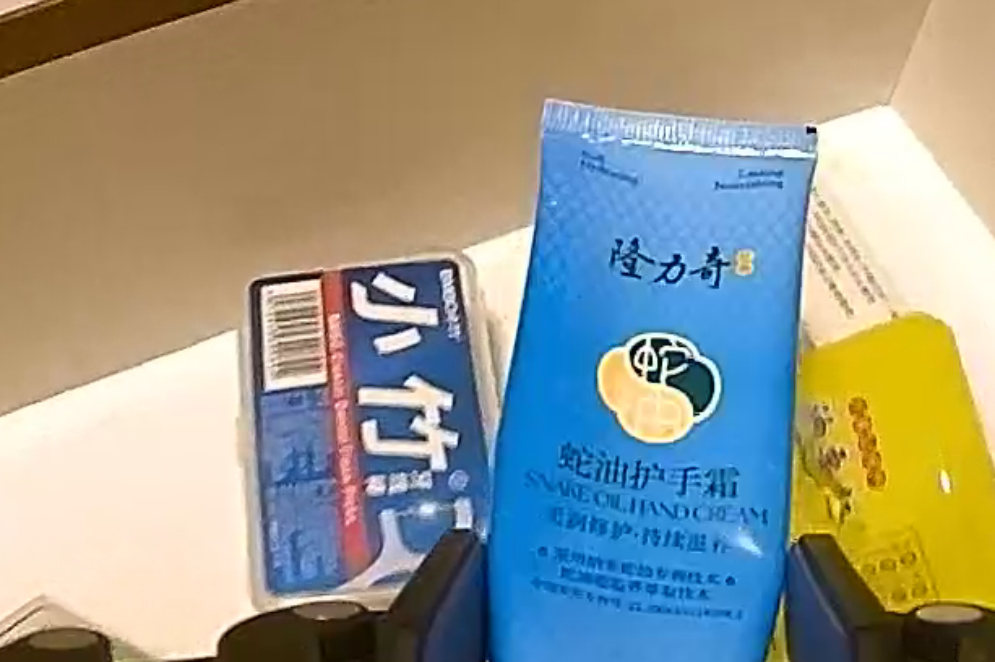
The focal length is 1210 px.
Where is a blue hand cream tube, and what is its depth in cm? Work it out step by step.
Location: (643, 471)
Edges: (489, 490), (789, 512)
Apparent size = √((789 - 489)² + (512 - 490)²) = 301 px
Real size ≈ 4.0 cm
Distance = focal length × real size / apparent size = 1210 × 4.0 / 301 = 16.1 cm
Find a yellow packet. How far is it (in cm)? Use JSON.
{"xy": [895, 471], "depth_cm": 23.4}
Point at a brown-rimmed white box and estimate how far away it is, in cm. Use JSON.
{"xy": [189, 208], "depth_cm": 24.1}
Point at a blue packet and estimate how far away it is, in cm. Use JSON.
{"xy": [370, 419], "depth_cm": 24.2}
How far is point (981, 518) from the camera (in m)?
0.226
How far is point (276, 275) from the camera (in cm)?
27.3
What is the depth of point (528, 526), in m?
0.155
